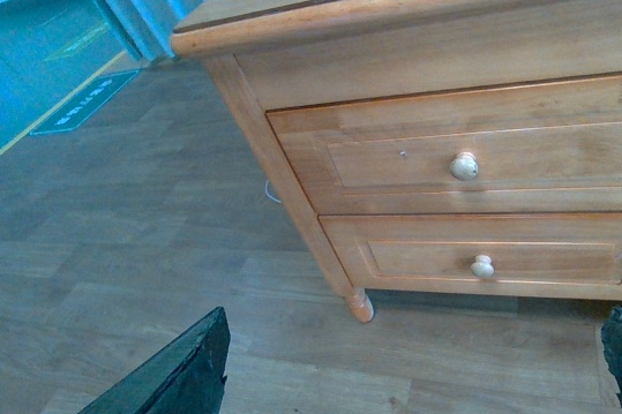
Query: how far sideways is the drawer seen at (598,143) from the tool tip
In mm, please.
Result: Estimate: 183 mm right.
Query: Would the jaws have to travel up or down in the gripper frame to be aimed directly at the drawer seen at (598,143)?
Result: For pointing at the drawer seen at (598,143), the required vertical shift in gripper coordinates is down.
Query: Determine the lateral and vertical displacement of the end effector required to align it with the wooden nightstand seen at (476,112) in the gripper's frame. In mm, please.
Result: You'd move 81 mm right and 49 mm down.
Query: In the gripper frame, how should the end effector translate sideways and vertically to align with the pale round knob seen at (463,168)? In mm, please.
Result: Move the gripper 75 mm right and 102 mm down.
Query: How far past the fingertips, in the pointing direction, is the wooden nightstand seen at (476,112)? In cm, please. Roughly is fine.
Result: The wooden nightstand seen at (476,112): 31 cm.
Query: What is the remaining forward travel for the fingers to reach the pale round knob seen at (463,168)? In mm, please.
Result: It's 305 mm.
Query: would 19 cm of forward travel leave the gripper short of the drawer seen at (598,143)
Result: yes
